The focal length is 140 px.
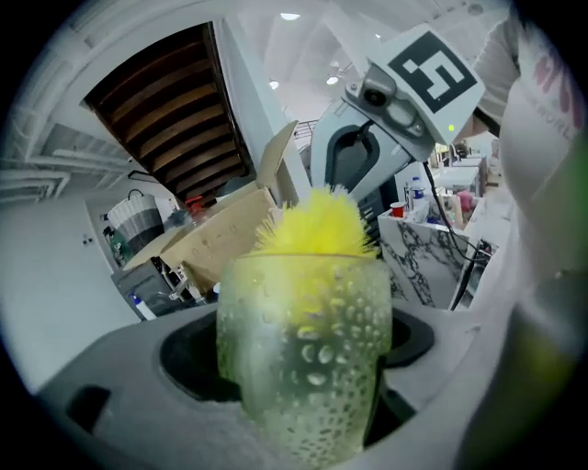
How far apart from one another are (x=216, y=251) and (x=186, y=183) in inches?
81.60

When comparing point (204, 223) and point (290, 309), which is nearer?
point (290, 309)

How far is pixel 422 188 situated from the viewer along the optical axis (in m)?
0.638

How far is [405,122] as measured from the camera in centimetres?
8.1

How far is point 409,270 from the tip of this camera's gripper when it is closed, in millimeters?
762

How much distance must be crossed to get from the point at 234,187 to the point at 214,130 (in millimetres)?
989

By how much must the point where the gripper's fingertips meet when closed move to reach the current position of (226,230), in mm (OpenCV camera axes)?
(-265, -58, 354)

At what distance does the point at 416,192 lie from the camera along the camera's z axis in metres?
0.654

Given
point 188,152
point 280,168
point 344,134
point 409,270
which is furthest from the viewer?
point 188,152

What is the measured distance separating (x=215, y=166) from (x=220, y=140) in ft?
1.380

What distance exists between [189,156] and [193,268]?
189.3 centimetres

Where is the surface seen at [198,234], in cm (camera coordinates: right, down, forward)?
(-35.8, 0.8, 43.8)

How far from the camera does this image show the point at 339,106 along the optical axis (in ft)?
0.343

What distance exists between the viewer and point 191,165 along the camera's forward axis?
1.551m

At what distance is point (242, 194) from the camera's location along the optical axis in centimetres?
91.2

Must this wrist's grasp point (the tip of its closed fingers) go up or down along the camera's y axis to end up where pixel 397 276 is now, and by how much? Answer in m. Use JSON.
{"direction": "down", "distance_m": 0.210}

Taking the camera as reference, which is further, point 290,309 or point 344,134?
point 344,134

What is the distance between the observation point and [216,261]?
1.629ft

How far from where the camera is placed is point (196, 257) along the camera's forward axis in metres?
0.466

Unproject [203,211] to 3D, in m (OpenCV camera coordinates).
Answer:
(-0.582, -0.127, 0.752)

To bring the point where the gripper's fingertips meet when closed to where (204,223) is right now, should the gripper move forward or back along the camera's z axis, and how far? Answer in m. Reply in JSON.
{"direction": "forward", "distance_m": 0.321}

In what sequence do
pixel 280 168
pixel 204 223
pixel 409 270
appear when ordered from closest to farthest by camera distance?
pixel 204 223, pixel 409 270, pixel 280 168

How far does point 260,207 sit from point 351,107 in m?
0.414

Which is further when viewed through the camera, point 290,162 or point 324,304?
point 290,162

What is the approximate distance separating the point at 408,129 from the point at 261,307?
0.170 meters

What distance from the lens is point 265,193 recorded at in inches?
18.20

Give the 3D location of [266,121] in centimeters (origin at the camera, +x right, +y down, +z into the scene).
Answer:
(-17.8, -62.6, 65.2)
